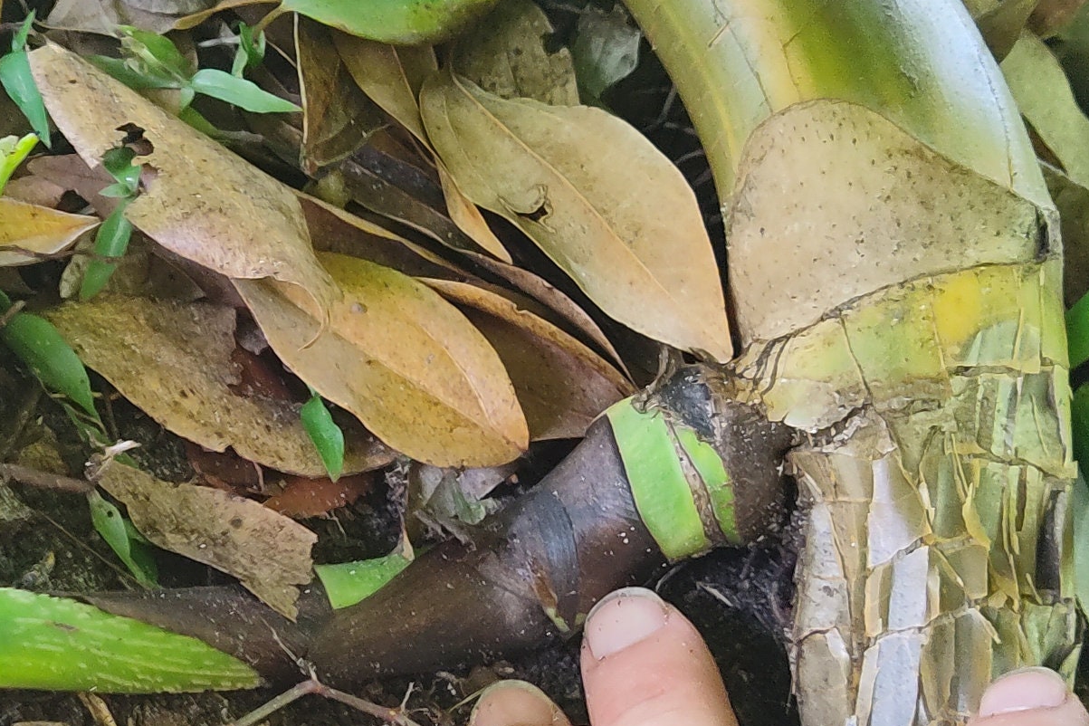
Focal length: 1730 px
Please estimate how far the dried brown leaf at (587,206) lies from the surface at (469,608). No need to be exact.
6 cm
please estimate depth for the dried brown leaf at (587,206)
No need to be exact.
26 cm
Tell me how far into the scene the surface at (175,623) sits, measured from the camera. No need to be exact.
24 cm
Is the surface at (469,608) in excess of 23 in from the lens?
No
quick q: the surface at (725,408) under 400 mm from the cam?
Yes
